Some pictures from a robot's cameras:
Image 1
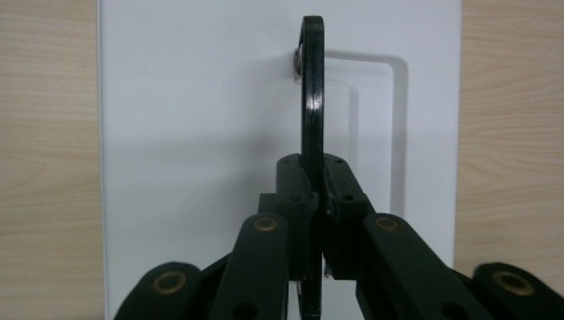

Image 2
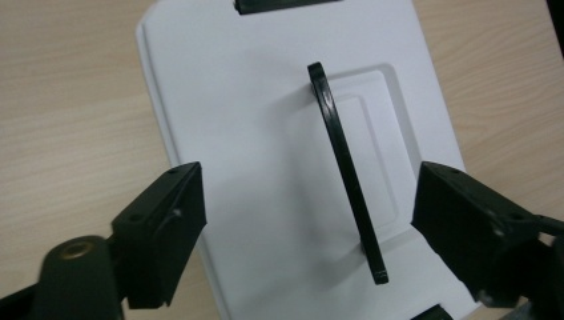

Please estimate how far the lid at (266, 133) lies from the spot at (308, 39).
6.2 cm
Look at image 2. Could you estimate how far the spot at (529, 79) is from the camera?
41.9 cm
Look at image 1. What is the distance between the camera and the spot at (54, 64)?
24.3 cm
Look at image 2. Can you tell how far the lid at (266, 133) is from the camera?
16.1 cm
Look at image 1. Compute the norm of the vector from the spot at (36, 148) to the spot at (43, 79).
5.9 cm
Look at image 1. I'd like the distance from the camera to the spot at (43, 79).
24.3 cm
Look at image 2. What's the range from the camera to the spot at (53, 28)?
25.2 cm
